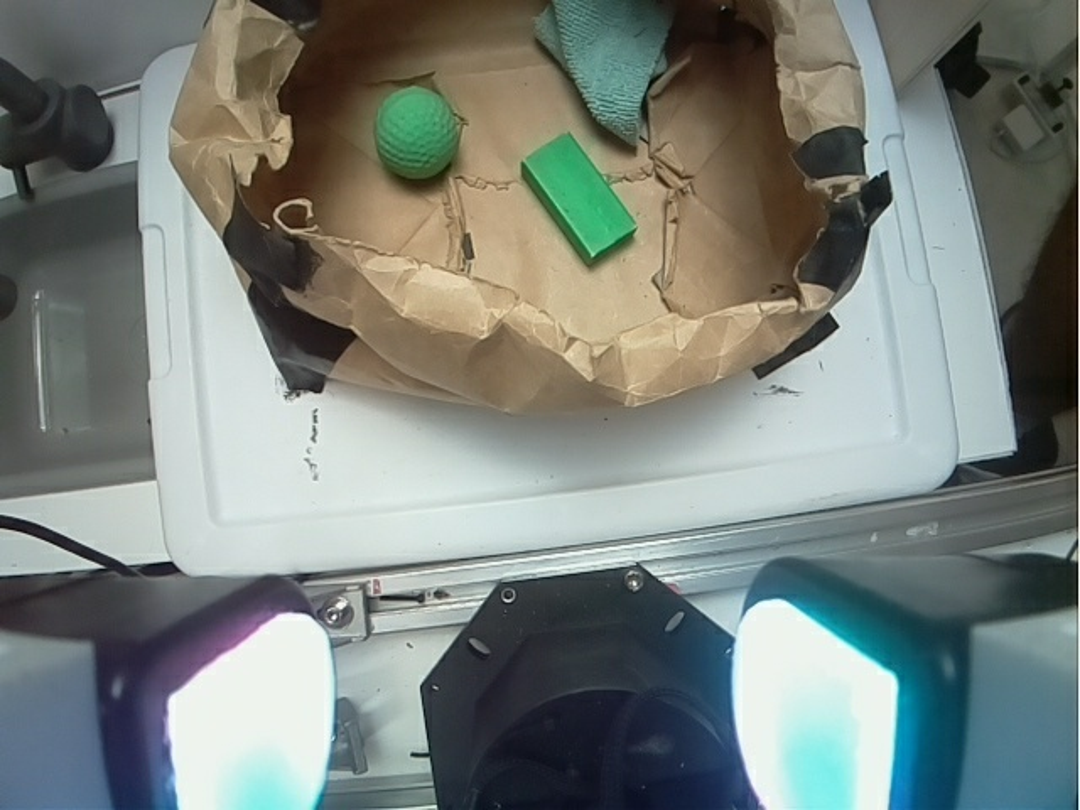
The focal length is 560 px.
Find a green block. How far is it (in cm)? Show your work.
Position in the image: (579, 198)
Edges: (541, 147), (615, 248)
Span in pixels = √((615 − 541)² + (248 − 147)²) = 125 px
Real span ≈ 6.3 cm
Distance = focal length × real span / span in pixels = 560 × 6.3 / 125 = 28.2 cm
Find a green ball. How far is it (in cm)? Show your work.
Position in the image: (414, 132)
Edges: (418, 85), (418, 181)
Span in pixels = 181 − 85 = 96 px
Real span ≈ 4.4 cm
Distance = focal length × real span / span in pixels = 560 × 4.4 / 96 = 25.7 cm
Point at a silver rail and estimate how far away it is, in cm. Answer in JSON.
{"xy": [711, 556], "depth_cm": 27.3}
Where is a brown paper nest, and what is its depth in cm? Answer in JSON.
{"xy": [542, 340], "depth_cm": 16.4}
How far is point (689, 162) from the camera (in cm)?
28.4
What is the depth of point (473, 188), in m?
0.29
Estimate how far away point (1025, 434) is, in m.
0.28
